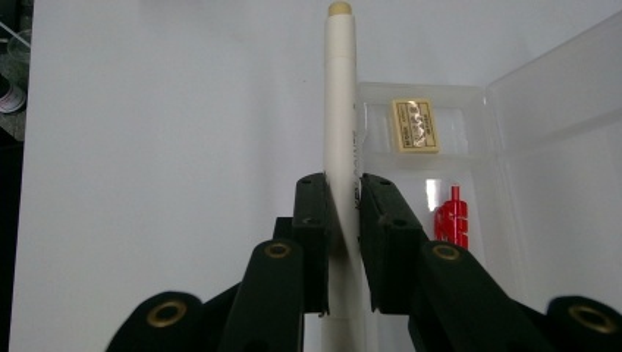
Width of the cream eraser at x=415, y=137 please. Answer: Just about 0.023m.
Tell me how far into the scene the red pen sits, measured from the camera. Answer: The red pen sits about 0.162m away.
